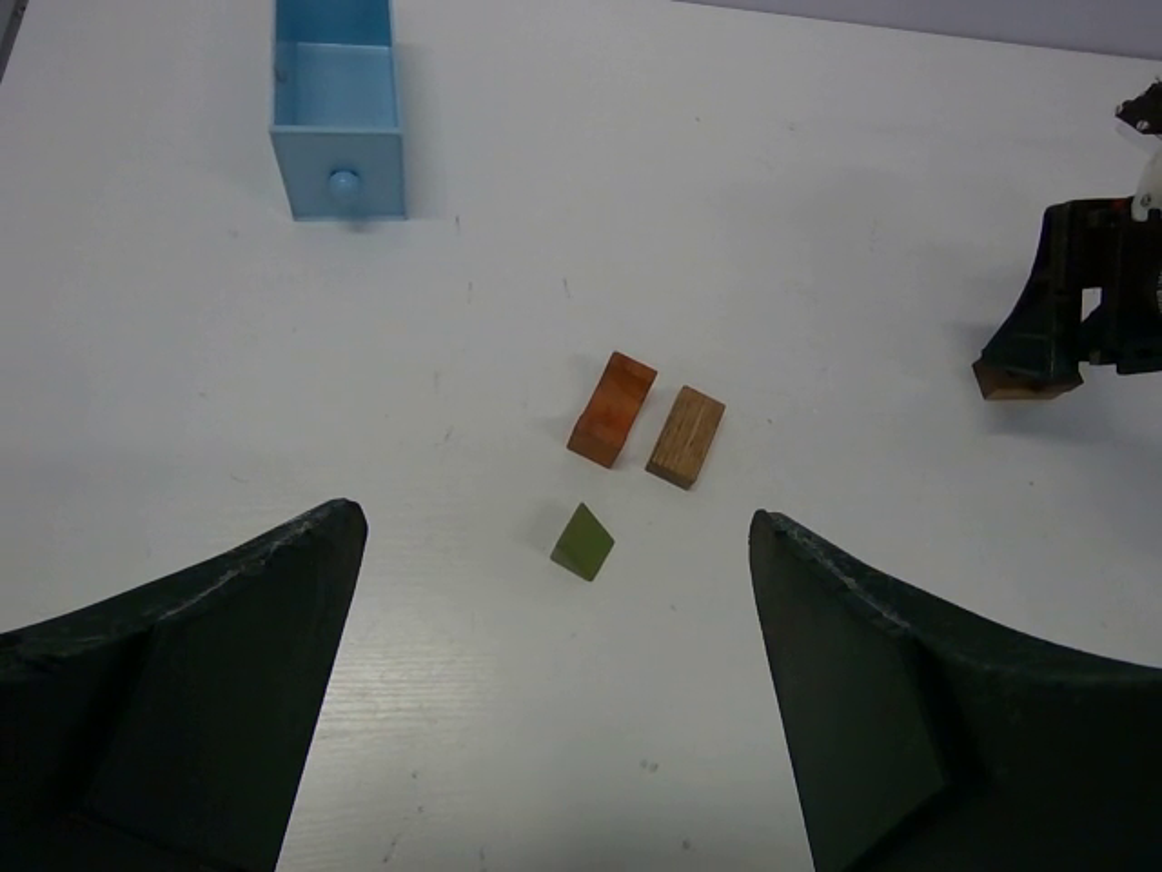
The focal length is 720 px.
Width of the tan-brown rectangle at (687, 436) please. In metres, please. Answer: I'd say 0.031 metres.
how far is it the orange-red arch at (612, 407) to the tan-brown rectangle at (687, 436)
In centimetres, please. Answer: Best guess: 4.8 centimetres.
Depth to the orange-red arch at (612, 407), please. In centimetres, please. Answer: 43.0 centimetres.
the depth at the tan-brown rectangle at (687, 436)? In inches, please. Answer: About 17.0 inches from the camera.
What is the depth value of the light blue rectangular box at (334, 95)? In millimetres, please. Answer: It's 506 millimetres away.
